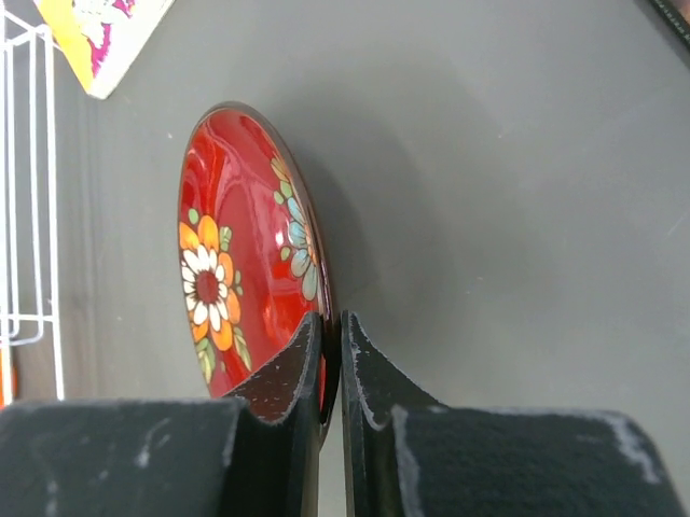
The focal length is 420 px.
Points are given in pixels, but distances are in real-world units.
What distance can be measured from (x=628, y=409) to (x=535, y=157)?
4.01 inches

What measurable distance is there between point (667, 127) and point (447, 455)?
17.0cm

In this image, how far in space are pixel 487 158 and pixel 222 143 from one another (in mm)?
116

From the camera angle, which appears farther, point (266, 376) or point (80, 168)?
point (80, 168)

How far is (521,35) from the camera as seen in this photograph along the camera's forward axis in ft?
0.554

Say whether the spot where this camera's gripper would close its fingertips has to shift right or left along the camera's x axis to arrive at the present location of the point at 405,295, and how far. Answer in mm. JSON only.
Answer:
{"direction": "right", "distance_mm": 31}

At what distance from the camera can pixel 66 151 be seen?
29.8 cm

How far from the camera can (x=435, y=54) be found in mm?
184

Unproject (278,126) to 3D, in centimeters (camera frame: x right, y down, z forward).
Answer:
(-3.5, -7.1, 22.0)

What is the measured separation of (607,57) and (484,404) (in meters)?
0.144

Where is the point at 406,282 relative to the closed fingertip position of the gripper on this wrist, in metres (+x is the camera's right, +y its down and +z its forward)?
(0.032, -0.011, 0.043)

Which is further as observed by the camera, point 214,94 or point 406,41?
point 214,94

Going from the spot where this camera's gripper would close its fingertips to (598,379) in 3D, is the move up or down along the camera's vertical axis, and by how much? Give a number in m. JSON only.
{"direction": "down", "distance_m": 0.025}

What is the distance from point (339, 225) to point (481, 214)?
67 millimetres

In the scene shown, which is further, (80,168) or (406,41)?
(80,168)

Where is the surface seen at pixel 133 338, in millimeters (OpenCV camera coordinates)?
(-137, 50, 272)

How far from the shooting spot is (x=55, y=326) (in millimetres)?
307

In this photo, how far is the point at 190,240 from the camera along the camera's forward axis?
22.4 cm

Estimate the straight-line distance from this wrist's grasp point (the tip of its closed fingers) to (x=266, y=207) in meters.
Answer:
0.062

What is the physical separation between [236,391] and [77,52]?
295 millimetres

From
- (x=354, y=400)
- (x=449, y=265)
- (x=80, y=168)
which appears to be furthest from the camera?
(x=80, y=168)

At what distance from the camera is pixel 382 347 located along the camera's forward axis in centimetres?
19.8

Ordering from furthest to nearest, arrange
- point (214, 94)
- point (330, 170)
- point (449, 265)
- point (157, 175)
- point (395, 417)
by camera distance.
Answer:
point (157, 175), point (214, 94), point (330, 170), point (449, 265), point (395, 417)

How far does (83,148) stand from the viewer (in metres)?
0.290

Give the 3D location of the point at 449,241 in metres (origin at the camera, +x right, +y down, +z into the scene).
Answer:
(0.045, -0.009, 0.183)

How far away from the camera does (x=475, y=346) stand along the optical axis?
0.179m

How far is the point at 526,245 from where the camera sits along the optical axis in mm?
170
